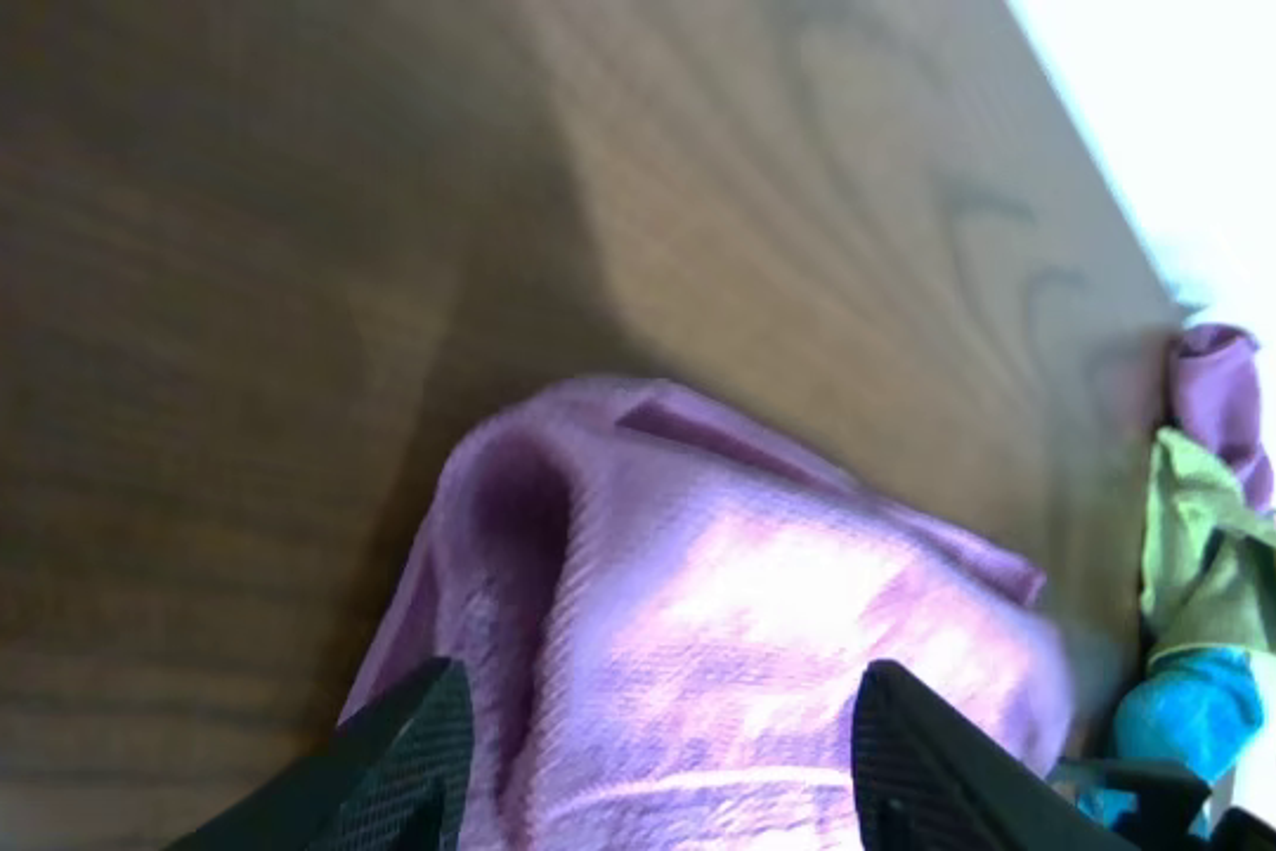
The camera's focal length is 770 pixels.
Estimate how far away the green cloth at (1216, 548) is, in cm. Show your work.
Physical span: about 12.9 cm
Edges: (1210, 456), (1224, 647)
Span in pixels = sqrt((1224 - 1210)^2 + (647 - 456)^2) = 192 px
Distance from the camera = focal length * physical span / span in pixels = 770 * 12.9 / 192 = 51.7 cm
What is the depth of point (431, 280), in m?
0.142
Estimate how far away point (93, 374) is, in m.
0.107
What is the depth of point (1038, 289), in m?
0.361
